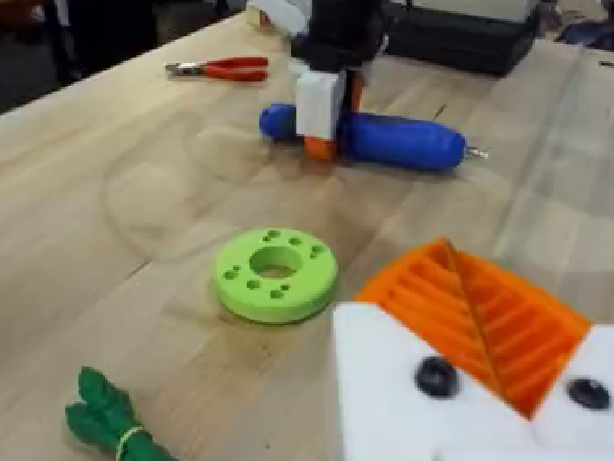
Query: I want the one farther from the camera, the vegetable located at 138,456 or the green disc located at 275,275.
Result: green disc
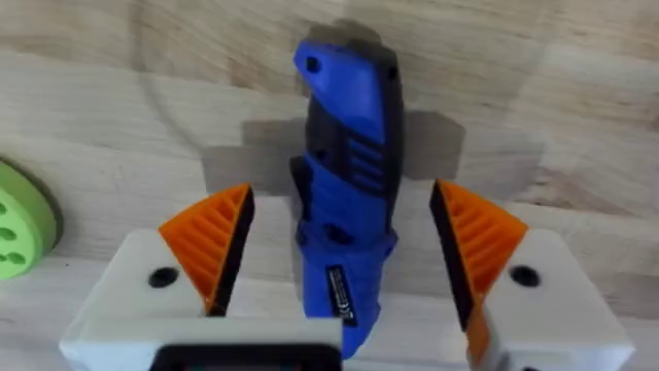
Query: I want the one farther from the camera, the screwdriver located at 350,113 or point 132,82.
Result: point 132,82
